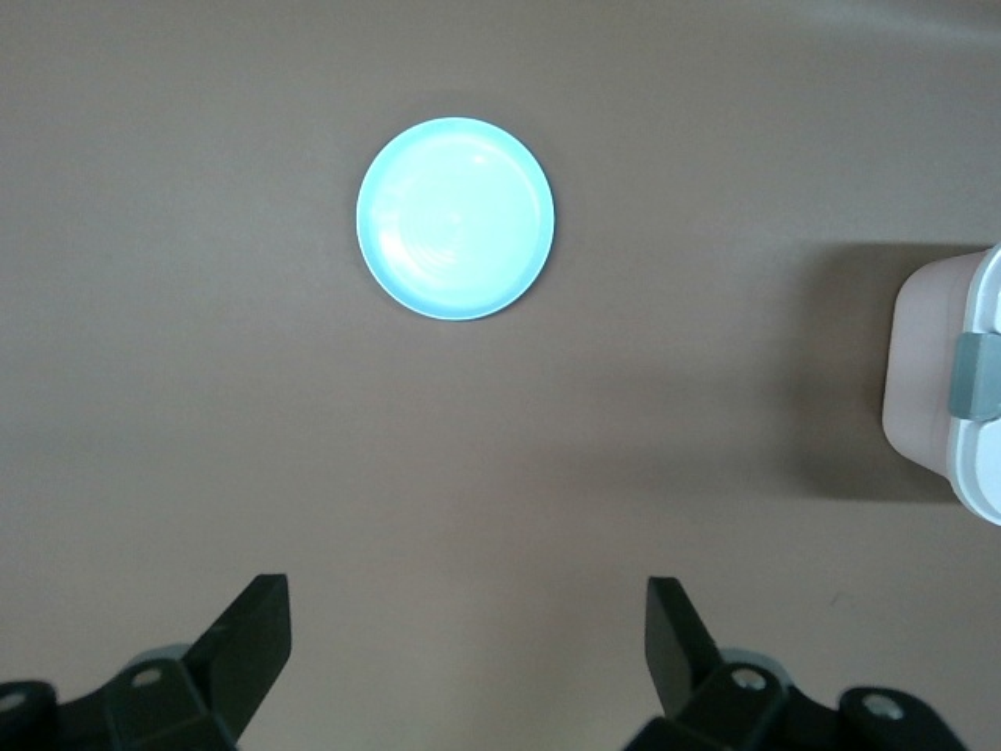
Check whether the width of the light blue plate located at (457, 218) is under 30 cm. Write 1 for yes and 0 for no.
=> 1
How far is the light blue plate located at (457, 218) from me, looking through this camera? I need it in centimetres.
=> Around 57.4 cm
